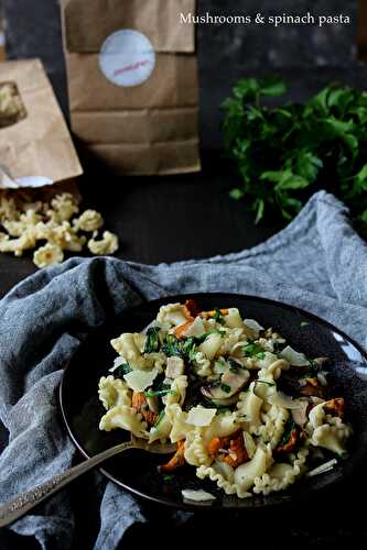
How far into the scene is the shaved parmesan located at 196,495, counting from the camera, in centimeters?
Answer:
79.5 centimeters
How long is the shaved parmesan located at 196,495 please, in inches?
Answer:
0.9 inches
